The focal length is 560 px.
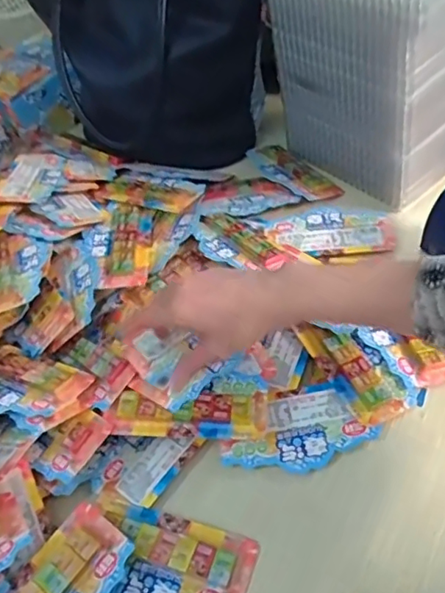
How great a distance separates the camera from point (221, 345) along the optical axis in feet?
1.438

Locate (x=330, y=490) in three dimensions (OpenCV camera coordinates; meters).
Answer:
(0.092, 0.166, 0.468)

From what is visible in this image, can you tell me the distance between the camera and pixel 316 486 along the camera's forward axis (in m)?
0.471

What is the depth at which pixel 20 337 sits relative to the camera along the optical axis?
604 mm

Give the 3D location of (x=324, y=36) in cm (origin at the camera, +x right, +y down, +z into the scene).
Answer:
(10.6, -27.2, 58.6)

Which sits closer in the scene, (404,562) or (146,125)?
(404,562)

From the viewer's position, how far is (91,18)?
71.8cm

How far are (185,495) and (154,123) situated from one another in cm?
45.3

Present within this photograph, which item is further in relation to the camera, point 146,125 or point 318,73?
point 146,125

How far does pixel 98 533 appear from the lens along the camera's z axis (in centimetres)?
44.5

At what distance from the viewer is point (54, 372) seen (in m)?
0.531

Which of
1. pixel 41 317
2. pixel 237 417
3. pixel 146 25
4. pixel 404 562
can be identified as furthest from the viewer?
pixel 146 25

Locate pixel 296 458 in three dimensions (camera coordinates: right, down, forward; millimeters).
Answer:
(65, 143, 487)

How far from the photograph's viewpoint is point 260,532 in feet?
1.492

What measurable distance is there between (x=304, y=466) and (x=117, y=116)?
48.6cm

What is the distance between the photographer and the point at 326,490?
46.8 centimetres

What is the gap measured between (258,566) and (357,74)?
484mm

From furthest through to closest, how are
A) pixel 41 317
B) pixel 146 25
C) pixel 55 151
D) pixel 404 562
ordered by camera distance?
pixel 55 151, pixel 146 25, pixel 41 317, pixel 404 562

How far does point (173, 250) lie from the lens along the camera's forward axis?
660 millimetres

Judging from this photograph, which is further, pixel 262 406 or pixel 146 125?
pixel 146 125

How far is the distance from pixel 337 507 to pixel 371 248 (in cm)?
29.5

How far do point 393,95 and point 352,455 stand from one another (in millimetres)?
356

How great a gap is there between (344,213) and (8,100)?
1.739ft
